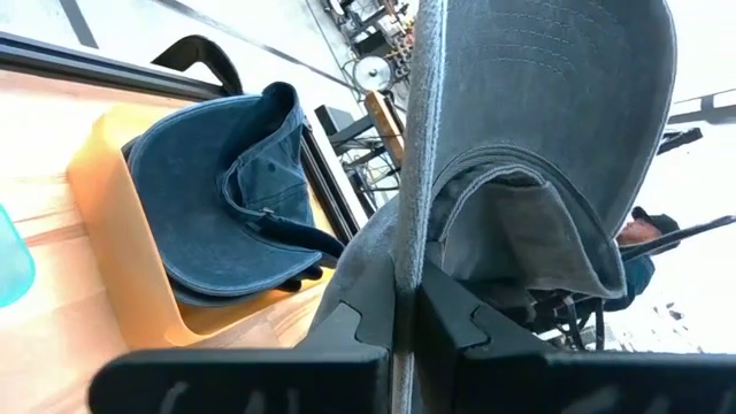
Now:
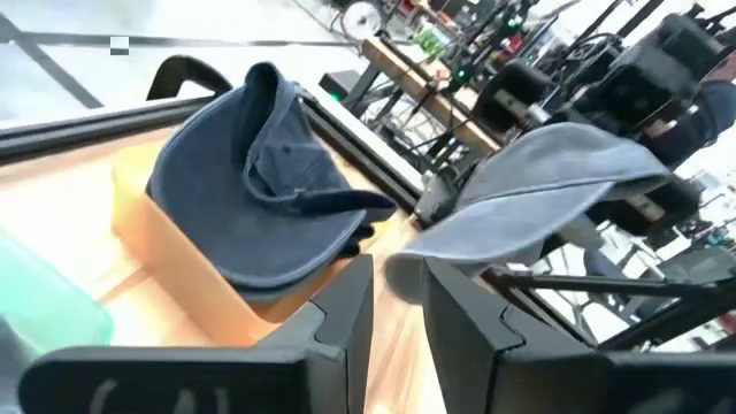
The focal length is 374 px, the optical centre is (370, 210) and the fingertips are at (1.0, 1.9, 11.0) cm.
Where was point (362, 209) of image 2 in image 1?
[318, 251]
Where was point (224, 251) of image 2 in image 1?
[174, 240]
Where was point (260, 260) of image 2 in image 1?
[204, 263]
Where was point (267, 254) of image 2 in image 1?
[213, 260]
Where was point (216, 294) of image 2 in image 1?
[148, 281]
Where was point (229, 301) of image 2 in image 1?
[160, 293]
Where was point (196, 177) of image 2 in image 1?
[178, 160]
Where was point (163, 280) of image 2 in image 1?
[97, 244]
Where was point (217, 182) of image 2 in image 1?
[196, 173]
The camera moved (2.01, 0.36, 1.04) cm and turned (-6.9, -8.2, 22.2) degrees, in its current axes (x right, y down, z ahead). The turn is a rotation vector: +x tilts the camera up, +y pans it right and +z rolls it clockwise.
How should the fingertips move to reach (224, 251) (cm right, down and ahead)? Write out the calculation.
Match in image 1: (174, 240)
Lens distortion: small
Corrected for the turn = (174, 240) rotated by (6.9, 8.2, -22.2) degrees = (254, 252)
Disparity in x = 254 - 224 = 30 px
Pixels from centre = 254 - 370 = -116 px
Depth = (focal length × move right - pixels from centre × move ahead) / disparity = (374 × 2.01 - (-116) × 1.04) / 30 = (751.74 - (-120.64)) / 30 = 872.38 / 30 = 29.1 cm
Right of the camera = (x - centre x) × depth / focal length = (224 - 370) × 29.1 / 374 = -11.4 cm
Down from the camera = (y - centre y) × depth / focal length = (251 - 210) × 29.1 / 374 = 3.2 cm
Offset = (right, down, depth) - fingertips = (-11.4, 3.2, 29.1) - (1.0, 1.9, 11.0) = (-12.4, 1.3, 18.1) cm
Between the fingers? no
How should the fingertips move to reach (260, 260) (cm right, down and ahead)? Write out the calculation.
Match in image 1: (204, 263)
Lens distortion: small
Corrected for the turn = (204, 263) rotated by (6.9, 8.2, -22.2) degrees = (287, 262)
Disparity in x = 287 - 260 = 27 px
Pixels from centre = 287 - 370 = -83 px
Depth = (focal length × move right - pixels from centre × move ahead) / disparity = (374 × 2.01 - (-83) × 1.04) / 27 = (751.74 - (-86.32)) / 27 = 838.06 / 27 = 31.0 cm
Right of the camera = (x - centre x) × depth / focal length = (260 - 370) × 31.0 / 374 = -9.1 cm
Down from the camera = (y - centre y) × depth / focal length = (260 - 210) × 31.0 / 374 = 4.1 cm
Offset = (right, down, depth) - fingertips = (-9.1, 4.1, 31.0) - (1.0, 1.9, 11.0) = (-10.1, 2.2, 20.0) cm
Between the fingers? no
